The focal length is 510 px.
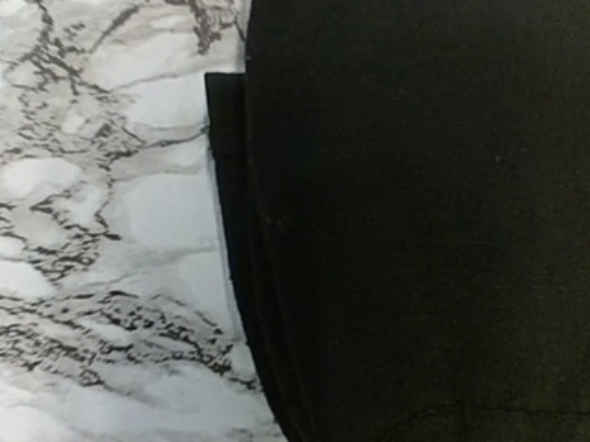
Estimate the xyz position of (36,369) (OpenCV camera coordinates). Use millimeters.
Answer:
(-61, 32, 104)

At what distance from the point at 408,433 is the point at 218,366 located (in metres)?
0.044

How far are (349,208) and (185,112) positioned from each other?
0.139 ft

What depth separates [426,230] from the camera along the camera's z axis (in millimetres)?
108

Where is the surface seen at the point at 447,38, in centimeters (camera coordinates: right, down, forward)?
(3.5, -4.4, 11.2)

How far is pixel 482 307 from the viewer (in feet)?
0.350

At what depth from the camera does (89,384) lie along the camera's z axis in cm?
10.5

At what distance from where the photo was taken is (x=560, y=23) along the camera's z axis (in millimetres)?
114

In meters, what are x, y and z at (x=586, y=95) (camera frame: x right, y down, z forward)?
(0.073, -0.034, 0.112)

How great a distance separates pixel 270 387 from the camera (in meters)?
0.106

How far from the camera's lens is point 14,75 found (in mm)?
110

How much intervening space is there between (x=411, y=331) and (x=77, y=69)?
98 millimetres

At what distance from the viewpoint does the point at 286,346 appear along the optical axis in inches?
4.16

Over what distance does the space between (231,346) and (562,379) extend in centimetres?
7.8

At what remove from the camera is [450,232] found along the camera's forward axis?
108 mm

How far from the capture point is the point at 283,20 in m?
0.112

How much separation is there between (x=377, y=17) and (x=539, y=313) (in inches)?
3.13

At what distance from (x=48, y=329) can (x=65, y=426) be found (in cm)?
2.2
